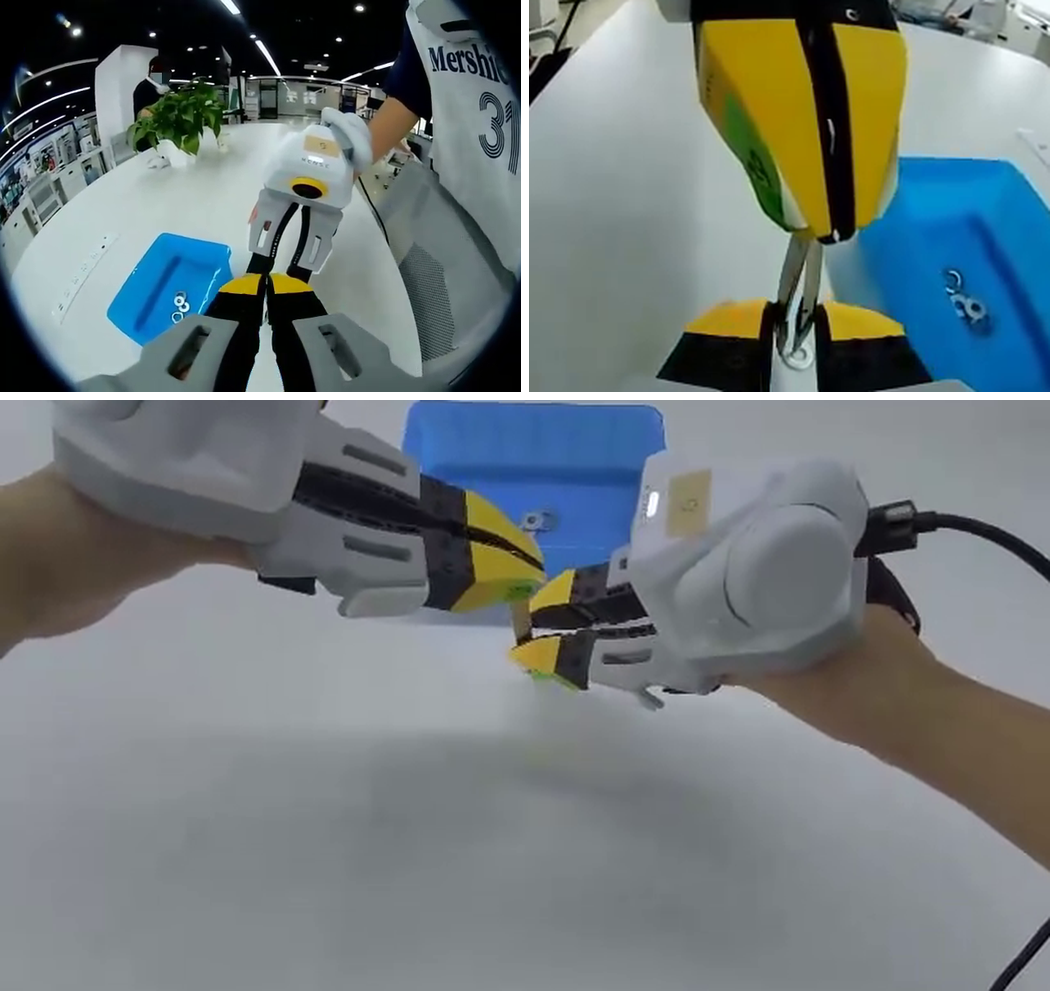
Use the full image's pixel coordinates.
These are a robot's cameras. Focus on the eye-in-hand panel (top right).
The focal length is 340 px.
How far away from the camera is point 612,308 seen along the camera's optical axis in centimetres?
15.1

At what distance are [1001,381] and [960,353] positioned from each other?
0.08 metres

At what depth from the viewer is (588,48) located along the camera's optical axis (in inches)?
14.29

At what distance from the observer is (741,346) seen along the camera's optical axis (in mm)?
79

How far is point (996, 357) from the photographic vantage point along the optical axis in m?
0.15

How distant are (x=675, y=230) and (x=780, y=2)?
159 mm

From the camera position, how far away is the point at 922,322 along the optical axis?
14.0 centimetres

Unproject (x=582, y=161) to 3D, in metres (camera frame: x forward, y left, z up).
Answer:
(0.220, 0.158, 0.022)

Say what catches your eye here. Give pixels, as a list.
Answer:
- tweezers [798,286]

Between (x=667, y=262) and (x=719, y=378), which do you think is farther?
(x=667, y=262)

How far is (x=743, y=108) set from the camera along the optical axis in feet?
0.20

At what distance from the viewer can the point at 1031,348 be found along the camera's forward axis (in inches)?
6.16

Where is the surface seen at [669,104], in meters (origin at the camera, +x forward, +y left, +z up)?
(0.291, 0.114, 0.083)

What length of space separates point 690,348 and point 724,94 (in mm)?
63

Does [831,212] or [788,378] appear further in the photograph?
[788,378]

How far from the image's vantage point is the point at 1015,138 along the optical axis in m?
0.35

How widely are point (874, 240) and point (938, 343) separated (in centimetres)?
7.7

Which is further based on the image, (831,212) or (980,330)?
(980,330)
